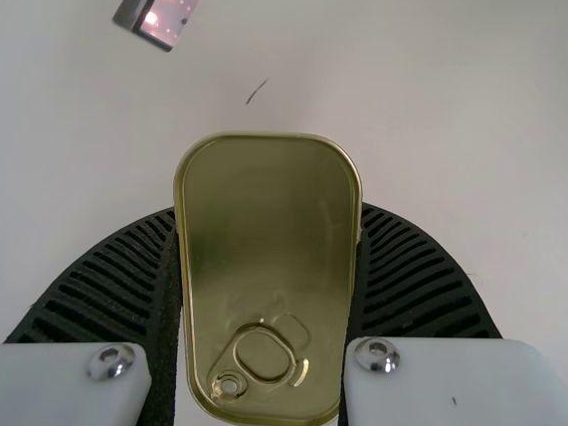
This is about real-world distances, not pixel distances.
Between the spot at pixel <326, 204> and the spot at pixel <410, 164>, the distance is 6in.
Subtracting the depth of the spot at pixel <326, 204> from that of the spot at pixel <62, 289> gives -1in.
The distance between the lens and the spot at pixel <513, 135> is 10in.
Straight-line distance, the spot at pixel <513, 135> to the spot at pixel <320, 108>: 5in.
